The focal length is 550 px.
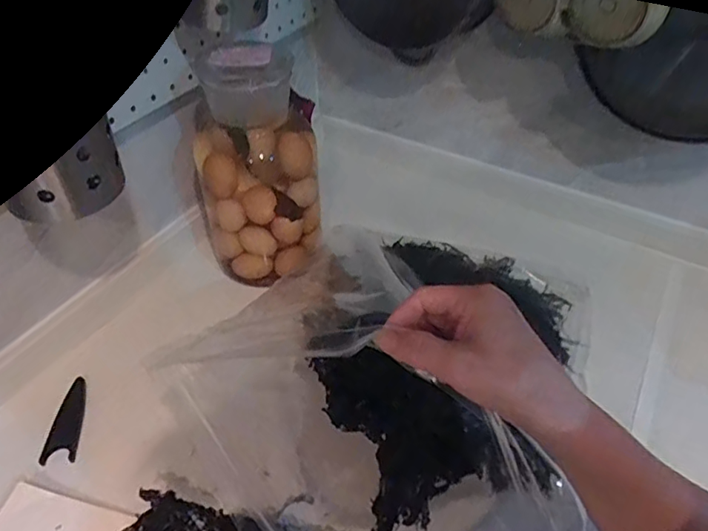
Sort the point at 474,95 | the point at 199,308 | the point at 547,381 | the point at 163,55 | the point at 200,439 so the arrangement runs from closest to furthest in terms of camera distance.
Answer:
the point at 547,381 < the point at 200,439 < the point at 163,55 < the point at 199,308 < the point at 474,95

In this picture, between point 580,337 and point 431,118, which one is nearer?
point 580,337

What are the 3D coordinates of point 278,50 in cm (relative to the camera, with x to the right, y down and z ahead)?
(-8.0, -22.8, 58.2)

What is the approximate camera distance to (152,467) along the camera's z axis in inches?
20.99

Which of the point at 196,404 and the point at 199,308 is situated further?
the point at 199,308

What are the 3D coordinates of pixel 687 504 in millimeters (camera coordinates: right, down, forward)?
(184, 132, 302)

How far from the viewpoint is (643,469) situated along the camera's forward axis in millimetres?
304

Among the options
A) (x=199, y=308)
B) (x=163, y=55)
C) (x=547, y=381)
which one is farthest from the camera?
(x=199, y=308)

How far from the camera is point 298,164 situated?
64.2 centimetres

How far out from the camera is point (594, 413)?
311 mm

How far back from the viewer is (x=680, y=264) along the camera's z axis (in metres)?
0.720

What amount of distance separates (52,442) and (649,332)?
2.186 feet

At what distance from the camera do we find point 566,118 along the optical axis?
0.738 meters

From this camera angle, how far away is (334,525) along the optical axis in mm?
488

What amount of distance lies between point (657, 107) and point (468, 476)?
0.416 metres

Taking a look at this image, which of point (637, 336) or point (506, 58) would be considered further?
point (506, 58)

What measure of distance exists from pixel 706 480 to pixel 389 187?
638 mm

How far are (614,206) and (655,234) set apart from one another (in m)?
0.064

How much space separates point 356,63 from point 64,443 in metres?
0.682

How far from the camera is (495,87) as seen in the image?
806 mm

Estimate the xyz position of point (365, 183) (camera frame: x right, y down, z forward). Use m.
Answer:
(0.022, -0.152, 1.019)

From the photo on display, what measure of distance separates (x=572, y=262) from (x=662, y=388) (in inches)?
11.16

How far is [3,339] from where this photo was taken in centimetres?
57.3
